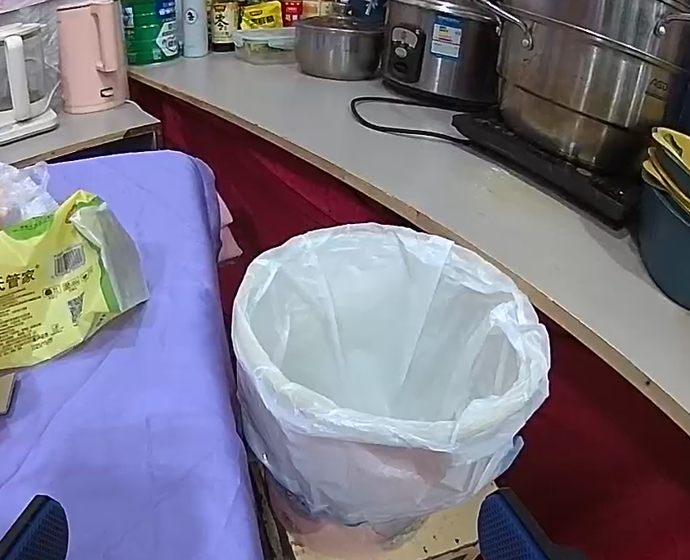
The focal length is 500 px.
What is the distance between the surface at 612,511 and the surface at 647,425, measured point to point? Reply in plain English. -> A straight line from the surface at 612,511 to the surface at 647,425 would be 136 millimetres long.
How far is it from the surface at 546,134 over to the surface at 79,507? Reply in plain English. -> As the crow flies, the surface at 546,134 to the surface at 79,507 is 645 millimetres.
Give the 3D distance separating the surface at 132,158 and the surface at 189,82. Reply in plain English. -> In the real scene, the surface at 132,158 and the surface at 189,82 are separated by 312 millimetres, point to point.
